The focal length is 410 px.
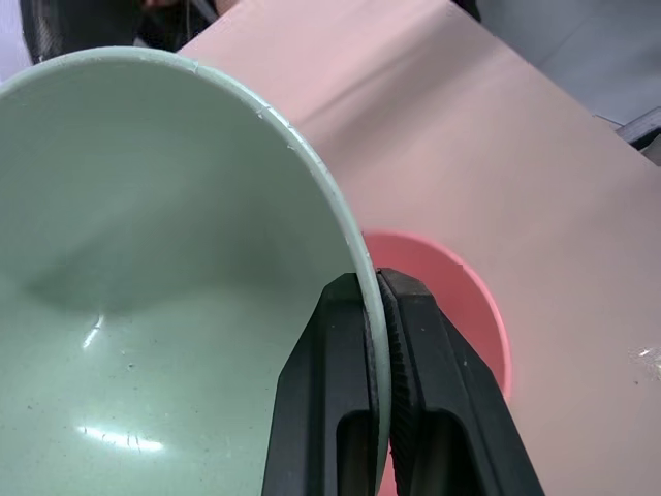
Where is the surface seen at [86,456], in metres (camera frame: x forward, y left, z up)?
(0.123, 0.074, -0.063)

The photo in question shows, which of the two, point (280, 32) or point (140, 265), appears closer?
point (140, 265)

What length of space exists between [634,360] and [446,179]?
144mm

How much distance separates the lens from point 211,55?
49.2cm

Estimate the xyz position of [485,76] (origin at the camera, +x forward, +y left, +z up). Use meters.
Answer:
(0.289, -0.110, 0.123)

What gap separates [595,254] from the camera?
213mm

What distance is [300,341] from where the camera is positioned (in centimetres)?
6.8

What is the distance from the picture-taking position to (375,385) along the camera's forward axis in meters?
0.067

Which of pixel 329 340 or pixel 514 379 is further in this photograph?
pixel 514 379

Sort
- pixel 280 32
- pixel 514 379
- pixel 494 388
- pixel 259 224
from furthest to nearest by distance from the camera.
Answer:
pixel 280 32 → pixel 514 379 → pixel 259 224 → pixel 494 388

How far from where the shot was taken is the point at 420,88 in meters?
0.313

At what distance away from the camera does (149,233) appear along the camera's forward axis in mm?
121

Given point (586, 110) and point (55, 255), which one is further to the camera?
point (586, 110)

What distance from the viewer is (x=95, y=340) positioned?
13.1 cm

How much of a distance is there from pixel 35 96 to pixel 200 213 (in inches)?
1.76

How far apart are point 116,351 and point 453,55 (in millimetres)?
303

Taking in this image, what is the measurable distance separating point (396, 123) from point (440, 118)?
0.111 feet

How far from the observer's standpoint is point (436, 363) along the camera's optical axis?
2.46 inches

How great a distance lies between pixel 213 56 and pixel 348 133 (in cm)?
26.2

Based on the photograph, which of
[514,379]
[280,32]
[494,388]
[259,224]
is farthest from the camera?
[280,32]

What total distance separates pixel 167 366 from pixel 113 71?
0.086m

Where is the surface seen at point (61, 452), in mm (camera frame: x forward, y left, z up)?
(123, 82, -62)

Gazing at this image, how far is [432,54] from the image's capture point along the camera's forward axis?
32.1 cm
